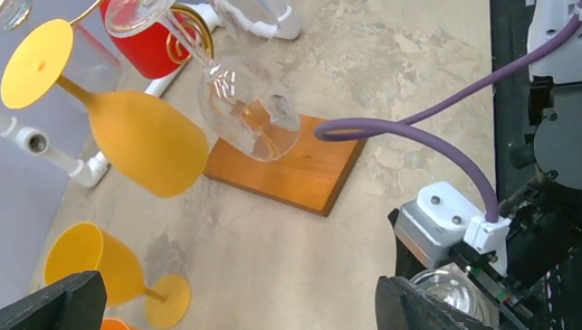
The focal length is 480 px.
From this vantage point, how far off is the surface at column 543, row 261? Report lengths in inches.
About 12.8 inches
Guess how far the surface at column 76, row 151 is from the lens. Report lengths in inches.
About 34.5 inches
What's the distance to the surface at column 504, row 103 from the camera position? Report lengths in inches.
About 22.1 inches
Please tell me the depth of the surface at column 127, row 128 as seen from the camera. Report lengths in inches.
About 15.5 inches
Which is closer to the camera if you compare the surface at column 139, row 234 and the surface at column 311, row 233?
The surface at column 311, row 233
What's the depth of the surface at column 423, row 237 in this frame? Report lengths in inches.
About 12.1 inches
